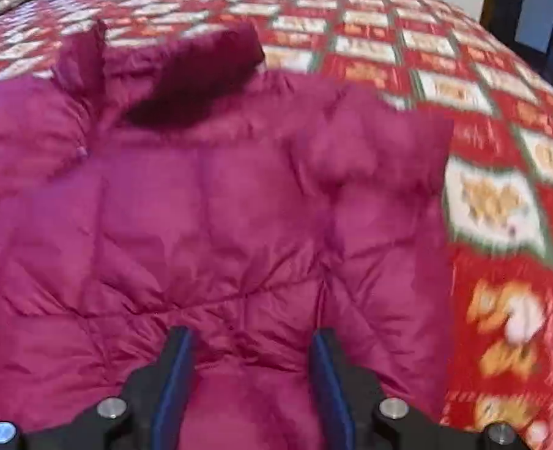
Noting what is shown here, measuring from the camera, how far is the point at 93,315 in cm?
12.3

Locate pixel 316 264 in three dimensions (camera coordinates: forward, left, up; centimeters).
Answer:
(13.9, -1.5, -1.4)

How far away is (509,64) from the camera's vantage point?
0.47 metres

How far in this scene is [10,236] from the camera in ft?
0.48

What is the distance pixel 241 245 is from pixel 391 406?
87 millimetres

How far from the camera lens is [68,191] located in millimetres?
167

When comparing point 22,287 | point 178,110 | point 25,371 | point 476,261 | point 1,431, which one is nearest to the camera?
point 1,431

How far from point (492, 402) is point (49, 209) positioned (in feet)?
0.71

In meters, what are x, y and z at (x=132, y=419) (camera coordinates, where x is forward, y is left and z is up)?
(0.067, 0.030, -0.041)

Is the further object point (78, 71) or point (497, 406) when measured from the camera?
point (78, 71)

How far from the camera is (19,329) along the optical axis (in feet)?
0.38

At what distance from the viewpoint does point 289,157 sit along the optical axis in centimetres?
17.9

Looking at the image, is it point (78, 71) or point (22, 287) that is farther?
point (78, 71)

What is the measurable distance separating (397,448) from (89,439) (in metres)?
0.06

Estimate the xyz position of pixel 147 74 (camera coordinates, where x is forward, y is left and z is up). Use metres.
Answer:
(0.301, 0.113, 0.136)

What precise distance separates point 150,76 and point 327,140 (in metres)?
0.20

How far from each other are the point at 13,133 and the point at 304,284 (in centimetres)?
24.3

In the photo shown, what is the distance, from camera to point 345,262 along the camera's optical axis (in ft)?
0.45

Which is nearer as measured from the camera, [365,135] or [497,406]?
[497,406]

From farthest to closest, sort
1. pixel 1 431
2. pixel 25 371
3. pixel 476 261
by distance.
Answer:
1. pixel 476 261
2. pixel 25 371
3. pixel 1 431

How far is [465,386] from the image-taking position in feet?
0.43

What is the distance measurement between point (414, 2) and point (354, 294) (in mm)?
913

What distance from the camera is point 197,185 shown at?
170 mm
